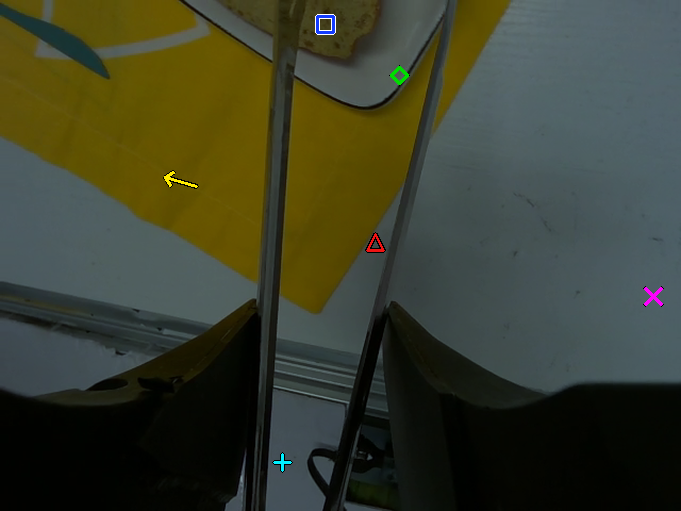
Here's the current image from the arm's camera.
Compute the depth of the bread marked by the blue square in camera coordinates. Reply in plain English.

It's about 202 mm away.

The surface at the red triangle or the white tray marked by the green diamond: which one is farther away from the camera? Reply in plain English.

My answer is the surface at the red triangle.

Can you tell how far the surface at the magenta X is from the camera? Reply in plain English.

Close to 271 mm.

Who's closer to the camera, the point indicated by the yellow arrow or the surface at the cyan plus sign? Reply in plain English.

The closer one is the point indicated by the yellow arrow.

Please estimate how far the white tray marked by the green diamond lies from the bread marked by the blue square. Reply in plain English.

approx 46 mm

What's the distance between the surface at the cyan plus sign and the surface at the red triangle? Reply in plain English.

About 238 mm, straight-line.

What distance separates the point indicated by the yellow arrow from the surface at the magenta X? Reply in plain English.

It's about 342 mm.

